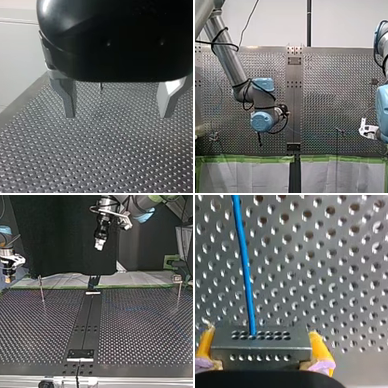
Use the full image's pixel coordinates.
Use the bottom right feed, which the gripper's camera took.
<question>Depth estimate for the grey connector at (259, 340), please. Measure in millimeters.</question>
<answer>118 millimeters</answer>
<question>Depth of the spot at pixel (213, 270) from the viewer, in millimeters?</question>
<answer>288 millimeters</answer>
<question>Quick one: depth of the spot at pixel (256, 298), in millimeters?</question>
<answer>306 millimeters</answer>
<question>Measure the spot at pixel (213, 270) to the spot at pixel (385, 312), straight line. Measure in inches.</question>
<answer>7.4 inches</answer>
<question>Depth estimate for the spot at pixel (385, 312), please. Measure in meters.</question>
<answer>0.312 meters</answer>
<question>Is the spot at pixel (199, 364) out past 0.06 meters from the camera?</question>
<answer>yes</answer>
